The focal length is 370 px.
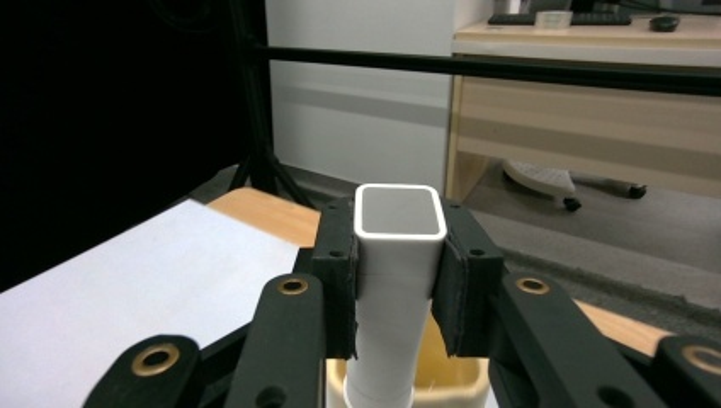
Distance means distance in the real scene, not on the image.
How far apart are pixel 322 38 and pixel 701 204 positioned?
1.77 meters

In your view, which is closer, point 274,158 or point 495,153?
point 495,153

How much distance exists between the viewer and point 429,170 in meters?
1.48

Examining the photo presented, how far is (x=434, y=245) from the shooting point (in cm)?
8.4

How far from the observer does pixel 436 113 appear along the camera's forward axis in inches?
53.66

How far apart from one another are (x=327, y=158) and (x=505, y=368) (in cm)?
169.4

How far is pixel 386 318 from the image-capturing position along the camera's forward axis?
0.320ft

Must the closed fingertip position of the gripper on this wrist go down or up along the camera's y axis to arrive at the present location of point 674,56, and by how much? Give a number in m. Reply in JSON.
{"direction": "up", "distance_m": 0.367}

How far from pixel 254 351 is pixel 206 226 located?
1.578 ft

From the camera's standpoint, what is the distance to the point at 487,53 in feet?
3.75

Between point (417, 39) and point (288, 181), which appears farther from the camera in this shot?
point (288, 181)

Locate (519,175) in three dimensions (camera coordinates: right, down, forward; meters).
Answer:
(0.736, -0.127, 1.701)

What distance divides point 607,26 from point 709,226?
936 millimetres

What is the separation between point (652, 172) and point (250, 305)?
1250 mm

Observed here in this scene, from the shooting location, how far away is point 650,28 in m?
1.10

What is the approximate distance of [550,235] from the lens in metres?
1.48

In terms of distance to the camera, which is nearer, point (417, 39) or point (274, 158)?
point (417, 39)

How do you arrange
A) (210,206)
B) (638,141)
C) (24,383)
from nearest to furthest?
(24,383), (210,206), (638,141)

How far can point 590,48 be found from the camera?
97.6 centimetres

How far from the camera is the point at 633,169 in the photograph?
1.13 m

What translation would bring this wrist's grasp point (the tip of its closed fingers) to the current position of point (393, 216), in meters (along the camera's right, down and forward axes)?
(0.000, -0.003, -0.018)

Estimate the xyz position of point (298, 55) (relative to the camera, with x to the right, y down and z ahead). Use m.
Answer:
(-0.203, -0.491, 1.219)

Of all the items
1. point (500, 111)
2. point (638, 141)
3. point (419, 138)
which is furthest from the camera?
point (419, 138)

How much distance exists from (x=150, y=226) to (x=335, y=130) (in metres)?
1.21

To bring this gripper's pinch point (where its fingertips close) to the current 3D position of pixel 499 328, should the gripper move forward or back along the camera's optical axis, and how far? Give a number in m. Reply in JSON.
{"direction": "back", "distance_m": 0.040}

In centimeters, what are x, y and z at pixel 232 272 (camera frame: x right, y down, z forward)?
(-14.3, 7.8, 41.4)

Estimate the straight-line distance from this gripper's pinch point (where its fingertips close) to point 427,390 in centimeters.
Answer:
10.2
